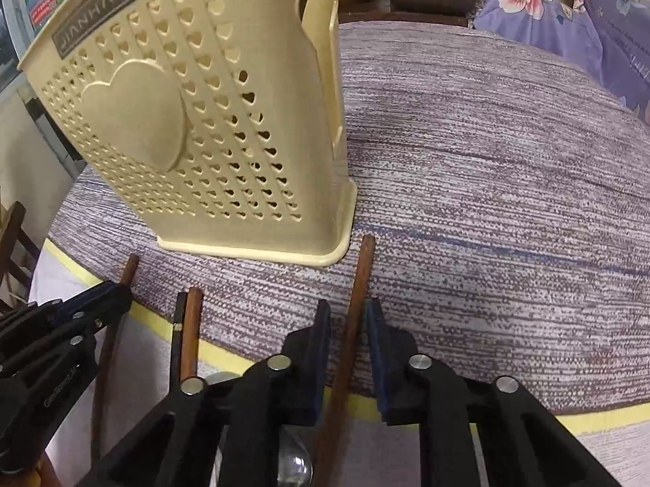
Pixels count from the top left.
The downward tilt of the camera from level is 56 deg.
